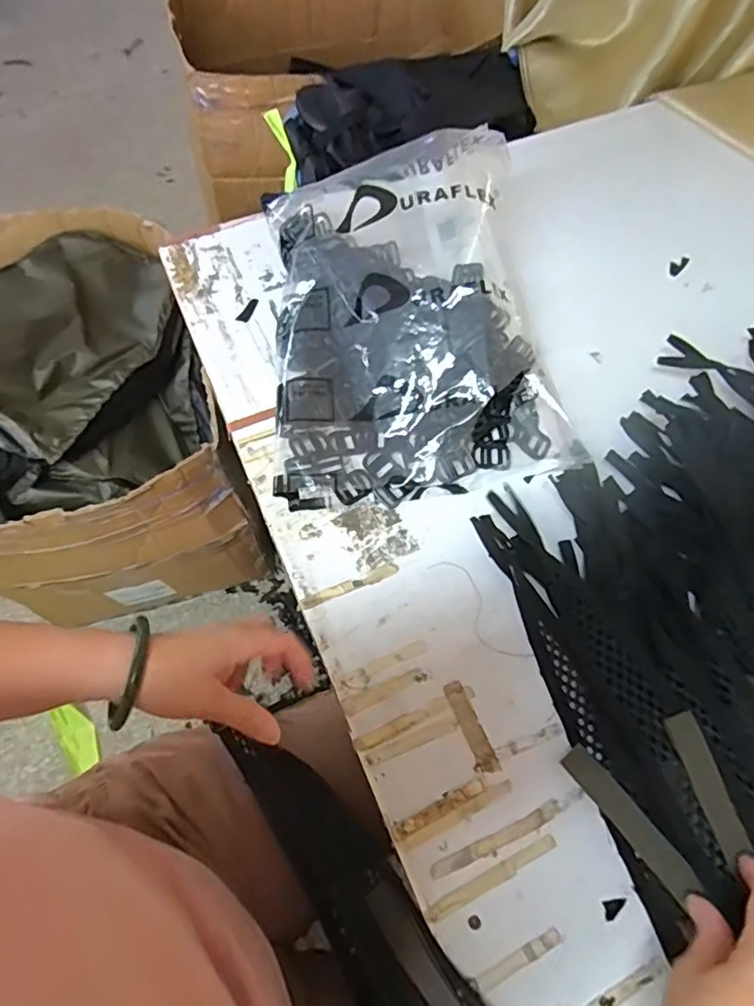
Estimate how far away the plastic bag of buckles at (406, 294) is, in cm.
53.9
